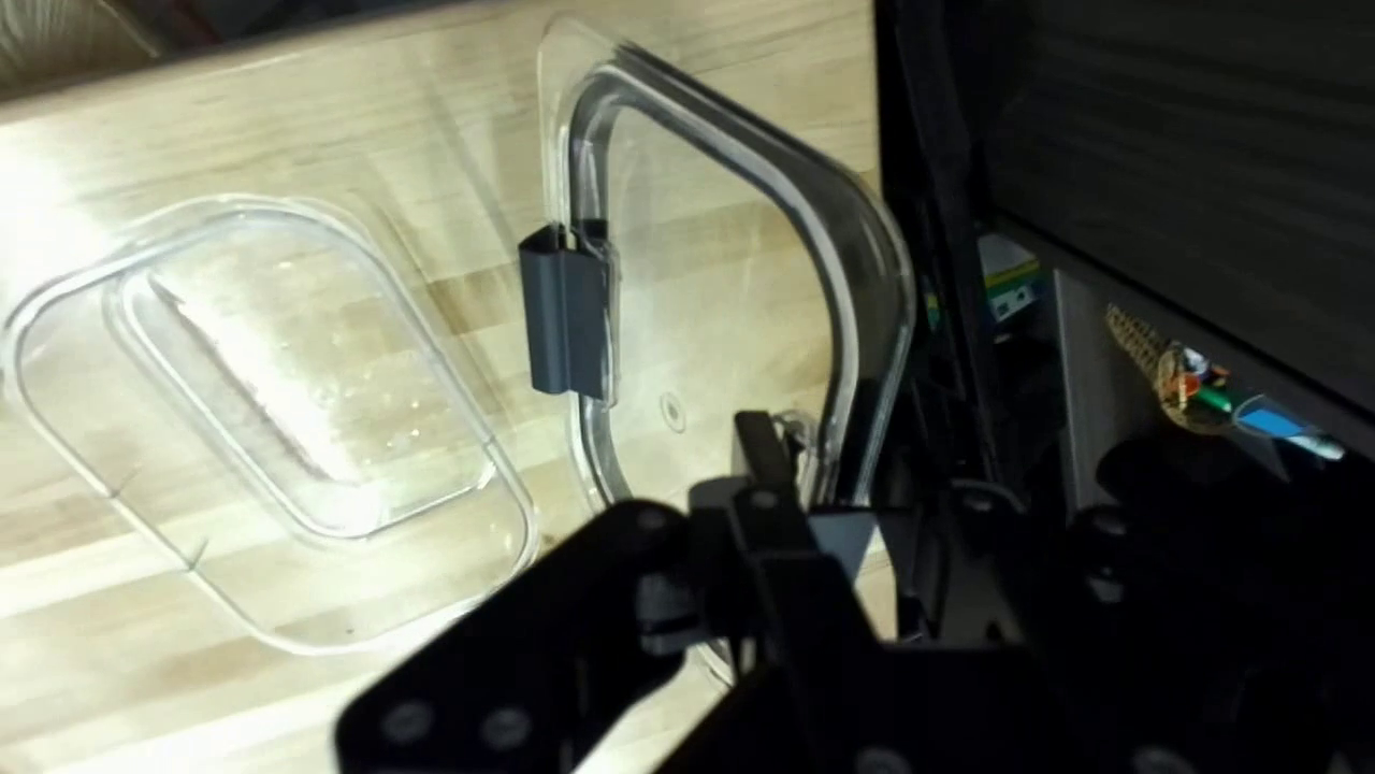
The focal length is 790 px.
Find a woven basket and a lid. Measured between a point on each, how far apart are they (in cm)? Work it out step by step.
Woven basket: pixel (1157, 356), depth ~ 64.1 cm
Lid: pixel (236, 380), depth ~ 32.4 cm
Gap across the image ~ 56.8 cm
Depth gap = 64.1 - 32.4 = 31.7 cm
Total distance = sqrt(gap across the image**2 + depth gap**2) = sqrt(56.8**2 + 31.7**2) = 65.0 cm
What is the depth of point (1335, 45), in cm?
36.8
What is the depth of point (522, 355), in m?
0.349
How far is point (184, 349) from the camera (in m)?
0.313
